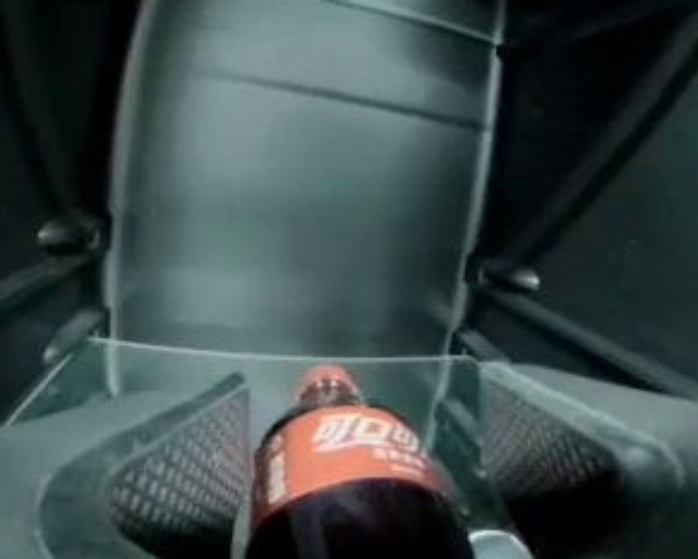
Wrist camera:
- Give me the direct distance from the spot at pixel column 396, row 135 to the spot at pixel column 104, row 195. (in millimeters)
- Roughly 215 millimeters in a straight line.
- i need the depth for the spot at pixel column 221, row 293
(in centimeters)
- About 26.4 centimeters from the camera.
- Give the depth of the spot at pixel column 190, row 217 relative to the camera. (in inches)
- Approximately 9.5 inches.
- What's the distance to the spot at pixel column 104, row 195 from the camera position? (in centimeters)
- About 21.6 centimeters from the camera.
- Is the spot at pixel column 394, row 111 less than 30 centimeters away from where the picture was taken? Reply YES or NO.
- YES
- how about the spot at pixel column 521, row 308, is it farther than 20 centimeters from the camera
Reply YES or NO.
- YES
